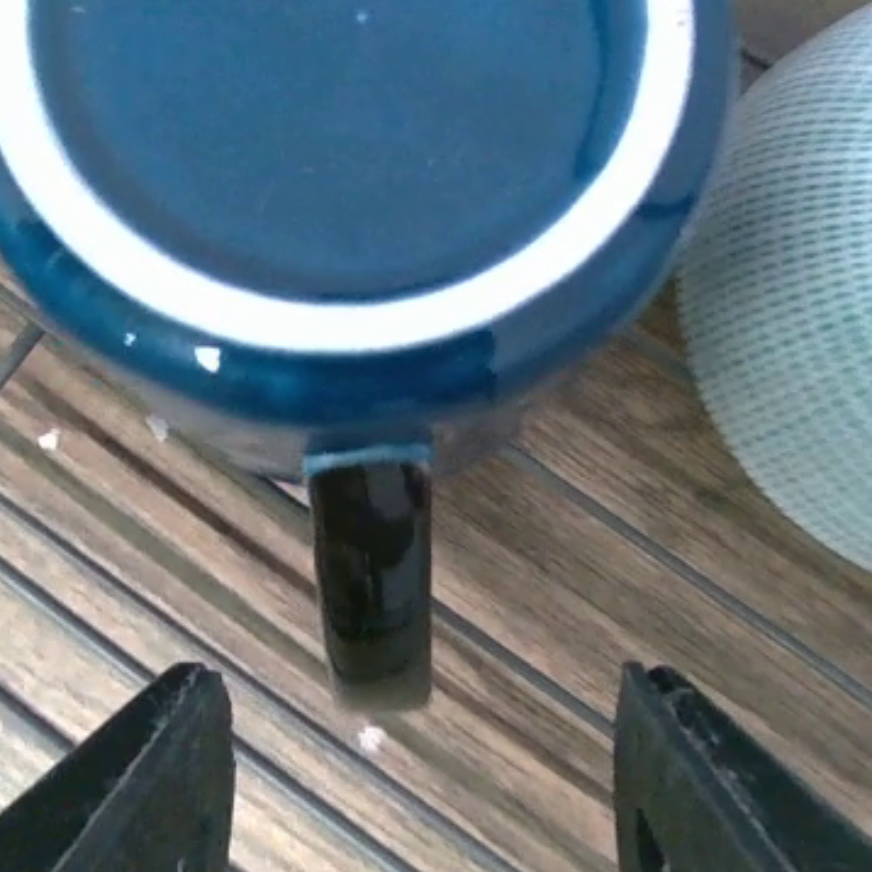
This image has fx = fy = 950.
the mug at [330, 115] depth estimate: 8.9cm.
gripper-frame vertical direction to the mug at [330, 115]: Up.
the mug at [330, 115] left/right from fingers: Left by 0.9cm.
